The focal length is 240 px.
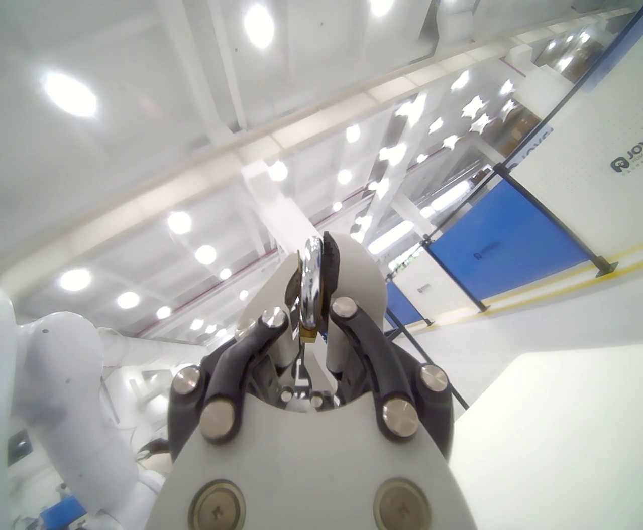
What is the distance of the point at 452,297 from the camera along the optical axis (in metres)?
3.222

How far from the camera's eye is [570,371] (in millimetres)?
407

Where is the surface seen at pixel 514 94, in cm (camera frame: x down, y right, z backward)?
(-342.6, 417.8, -470.6)

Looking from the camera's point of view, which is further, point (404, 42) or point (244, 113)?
point (404, 42)

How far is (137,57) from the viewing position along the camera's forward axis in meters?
2.251

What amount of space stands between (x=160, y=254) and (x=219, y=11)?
3.407 m

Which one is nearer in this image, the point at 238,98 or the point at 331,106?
the point at 238,98

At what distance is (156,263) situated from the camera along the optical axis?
4.099 meters

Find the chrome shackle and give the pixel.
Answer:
(312, 286)

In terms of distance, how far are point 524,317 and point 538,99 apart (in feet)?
16.449

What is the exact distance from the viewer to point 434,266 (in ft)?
10.507

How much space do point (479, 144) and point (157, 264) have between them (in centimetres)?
769.6

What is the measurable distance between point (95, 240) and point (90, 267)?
98.2cm

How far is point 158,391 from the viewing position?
5.177 meters

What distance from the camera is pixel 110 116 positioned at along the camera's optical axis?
8.132 feet

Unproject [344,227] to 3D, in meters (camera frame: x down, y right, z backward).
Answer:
(-0.781, 0.766, -6.501)

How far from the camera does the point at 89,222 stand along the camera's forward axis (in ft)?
9.179

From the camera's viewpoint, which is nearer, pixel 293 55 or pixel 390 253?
pixel 293 55
